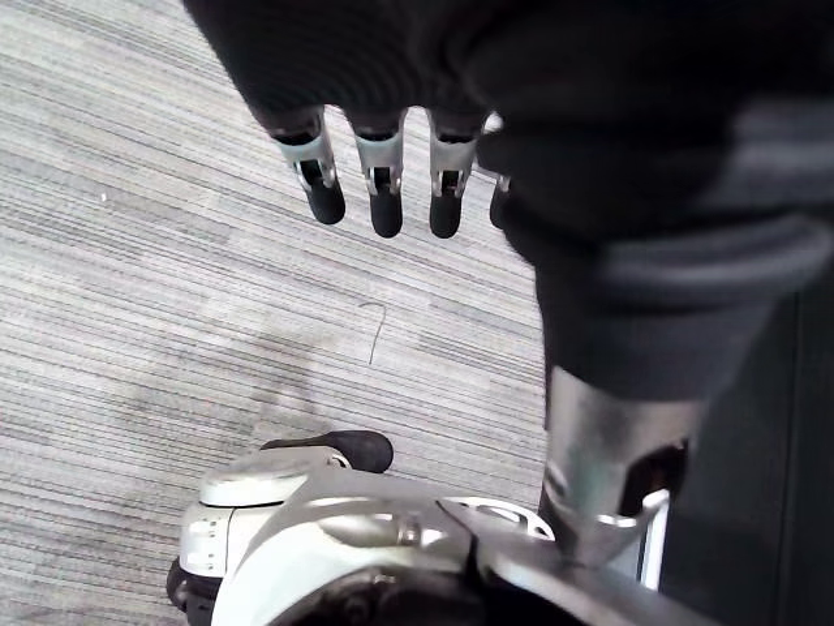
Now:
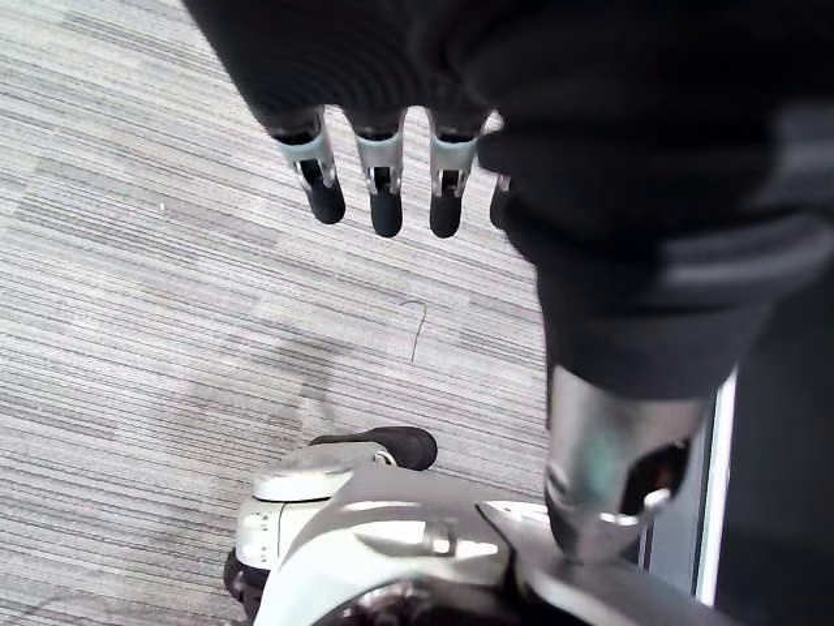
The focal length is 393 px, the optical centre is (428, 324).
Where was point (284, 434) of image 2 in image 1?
[234, 439]
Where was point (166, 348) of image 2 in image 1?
[106, 349]
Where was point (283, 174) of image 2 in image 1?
[237, 167]
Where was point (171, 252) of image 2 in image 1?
[113, 246]
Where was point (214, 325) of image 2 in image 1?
[159, 324]
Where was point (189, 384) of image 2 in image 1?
[131, 386]
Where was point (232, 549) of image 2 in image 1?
[176, 557]
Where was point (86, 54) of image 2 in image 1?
[26, 32]
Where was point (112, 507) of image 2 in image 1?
[47, 515]
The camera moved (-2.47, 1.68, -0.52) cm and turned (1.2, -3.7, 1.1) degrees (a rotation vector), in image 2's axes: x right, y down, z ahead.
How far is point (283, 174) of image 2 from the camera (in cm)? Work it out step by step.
Match in image 1: (237, 167)
Lens distortion: small
With the camera's turn undone = (237, 167) rotated by (-1.2, 3.7, -1.1) degrees = (266, 184)
Disparity in x = 266 - 283 = -17 px
Pixels from centre = 266 - 428 = -162 px
Depth = (focal length × move right - pixels from centre × move ahead) / disparity = (393 × (-2.47) - (-162) × (-0.52)) / (-17) = (-970.71 - 84.24) / (-17) = -1054.95 / (-17) = 62.1 cm
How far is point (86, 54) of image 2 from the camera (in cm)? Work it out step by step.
Match in image 1: (26, 32)
Lens distortion: too large to triangulate
Estimated depth ≈ 58.4 cm
